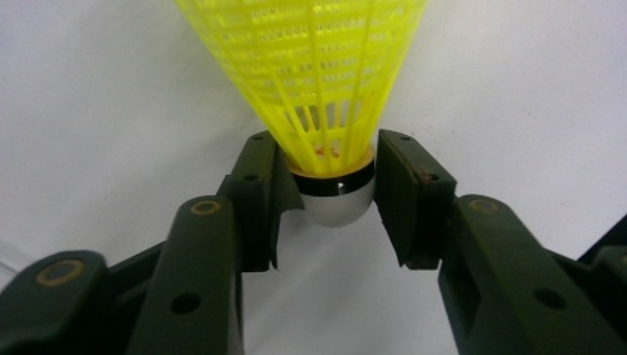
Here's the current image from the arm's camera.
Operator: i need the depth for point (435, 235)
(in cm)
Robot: 8.0 centimeters
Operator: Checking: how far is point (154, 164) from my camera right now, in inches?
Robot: 4.0 inches
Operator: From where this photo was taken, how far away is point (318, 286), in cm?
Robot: 12.5 centimeters
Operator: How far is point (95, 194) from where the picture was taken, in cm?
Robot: 10.2 centimeters
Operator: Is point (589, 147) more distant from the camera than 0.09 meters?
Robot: yes
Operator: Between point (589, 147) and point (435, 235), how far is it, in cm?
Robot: 9.8 centimeters
